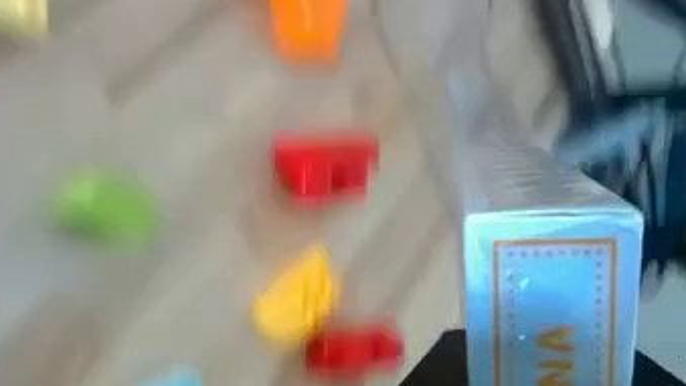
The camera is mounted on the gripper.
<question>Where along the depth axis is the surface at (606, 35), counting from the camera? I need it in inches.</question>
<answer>30.6 in</answer>
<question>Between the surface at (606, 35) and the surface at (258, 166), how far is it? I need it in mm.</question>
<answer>553 mm</answer>
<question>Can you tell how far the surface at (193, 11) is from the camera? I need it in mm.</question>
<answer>384 mm</answer>
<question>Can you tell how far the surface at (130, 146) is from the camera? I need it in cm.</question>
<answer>35.5 cm</answer>
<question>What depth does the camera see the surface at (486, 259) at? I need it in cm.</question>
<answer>6.8 cm</answer>
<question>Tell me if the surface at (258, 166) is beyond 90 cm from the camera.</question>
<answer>no</answer>
